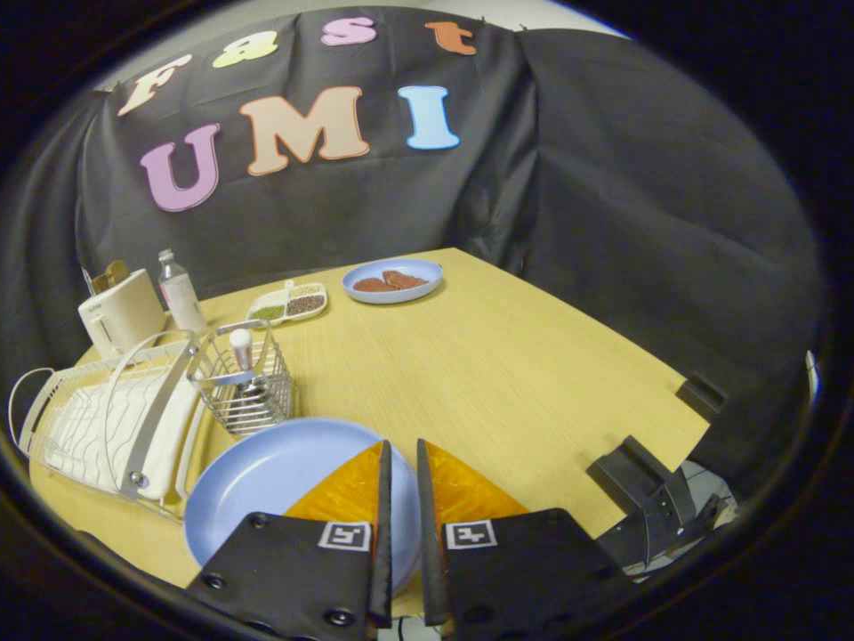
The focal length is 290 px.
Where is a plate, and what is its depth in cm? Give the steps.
Position in the image: (425, 270)
Endpoints: (344, 289), (442, 272)
Size in pixels = sqrt((442 - 344)^2 + (289 - 272)^2) = 99 px
Physical size ≈ 19.3 cm
Depth = focal length * physical size / size in pixels = 290 * 19.3 / 99 = 56.5 cm
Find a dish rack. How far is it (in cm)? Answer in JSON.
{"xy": [247, 394], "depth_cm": 24.2}
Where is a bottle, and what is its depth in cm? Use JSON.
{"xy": [176, 286], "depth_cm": 38.7}
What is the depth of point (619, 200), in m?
0.561
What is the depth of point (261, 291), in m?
0.617
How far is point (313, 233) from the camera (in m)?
0.732
